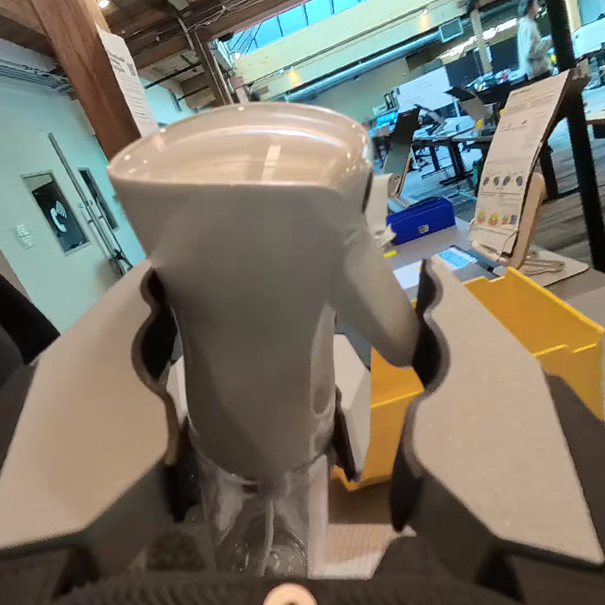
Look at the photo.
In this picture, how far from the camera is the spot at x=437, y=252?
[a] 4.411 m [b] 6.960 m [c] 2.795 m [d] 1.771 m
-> [d] 1.771 m
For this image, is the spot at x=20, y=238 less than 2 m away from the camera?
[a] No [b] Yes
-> [a] No
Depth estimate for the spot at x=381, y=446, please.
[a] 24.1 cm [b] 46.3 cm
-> [b] 46.3 cm
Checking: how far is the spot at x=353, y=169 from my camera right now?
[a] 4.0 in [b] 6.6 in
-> [a] 4.0 in
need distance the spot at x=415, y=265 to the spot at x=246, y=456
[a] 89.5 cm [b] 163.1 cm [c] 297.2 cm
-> [b] 163.1 cm
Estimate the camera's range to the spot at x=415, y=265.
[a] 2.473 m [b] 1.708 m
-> [b] 1.708 m
